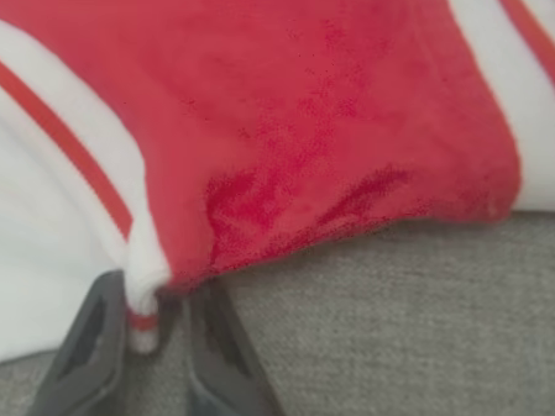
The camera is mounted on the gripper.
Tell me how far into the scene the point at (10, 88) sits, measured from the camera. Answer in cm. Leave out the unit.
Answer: 12.2
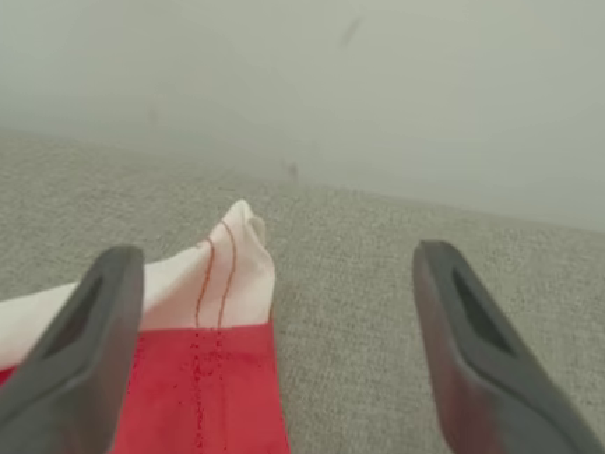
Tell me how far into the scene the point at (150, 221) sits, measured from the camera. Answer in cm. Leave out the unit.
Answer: 21.5
